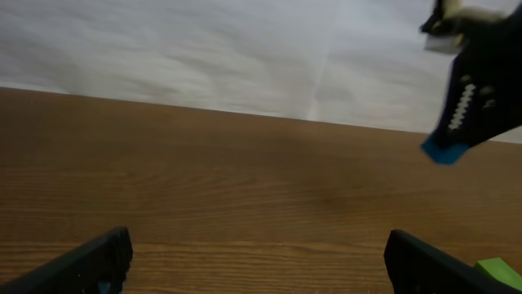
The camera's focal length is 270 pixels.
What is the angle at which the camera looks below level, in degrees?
~30°.

